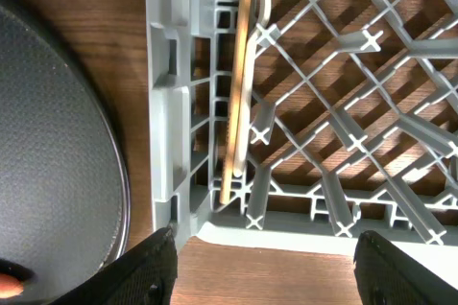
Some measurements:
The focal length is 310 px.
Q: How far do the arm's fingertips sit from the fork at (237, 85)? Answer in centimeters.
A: 14.8 centimeters
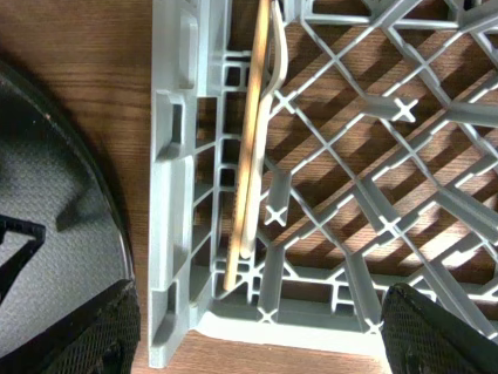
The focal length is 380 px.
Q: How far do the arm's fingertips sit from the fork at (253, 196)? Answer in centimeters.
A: 14.6 centimeters
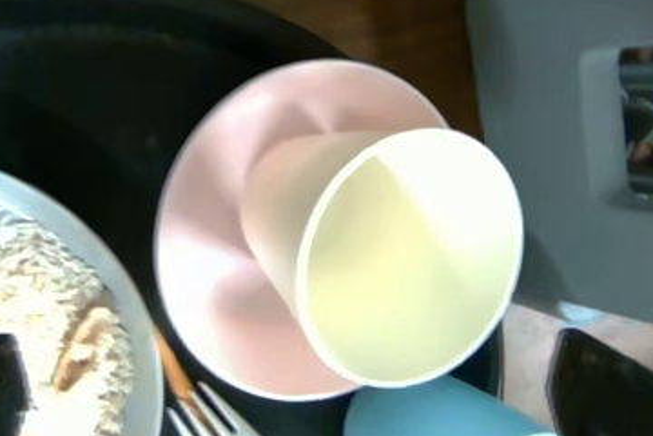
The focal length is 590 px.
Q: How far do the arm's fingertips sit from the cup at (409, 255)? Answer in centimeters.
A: 11.8 centimeters
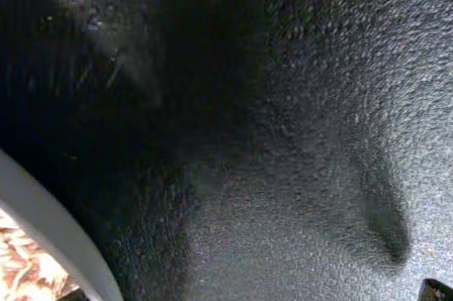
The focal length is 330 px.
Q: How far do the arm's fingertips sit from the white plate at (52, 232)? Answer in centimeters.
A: 5.6 centimeters
